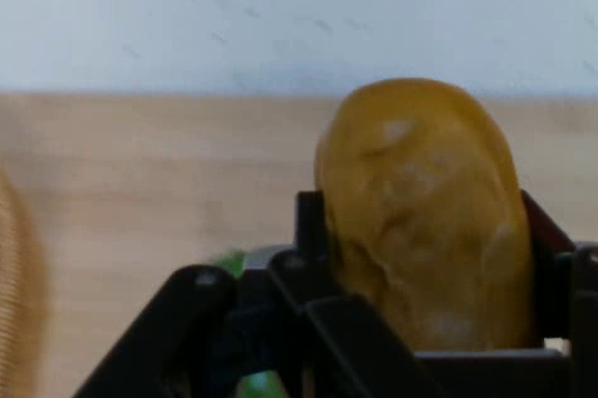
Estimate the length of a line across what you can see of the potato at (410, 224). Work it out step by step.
Actual size ≈ 4.0 cm
Endpoints: (335, 242), (522, 198)
Apparent size = √((522 - 335)² + (242 - 198)²) = 192 px
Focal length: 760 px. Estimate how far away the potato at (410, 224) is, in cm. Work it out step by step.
Depth = focal length × actual size / apparent size = 760 × 4.0 / 192 = 15.8 cm
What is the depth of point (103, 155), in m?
0.480
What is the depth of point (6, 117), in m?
0.511
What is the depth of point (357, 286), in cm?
15.0
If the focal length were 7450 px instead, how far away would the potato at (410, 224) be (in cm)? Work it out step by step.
Depth = focal length × actual size / apparent size = 7450 × 4.0 / 192 = 155.2 cm
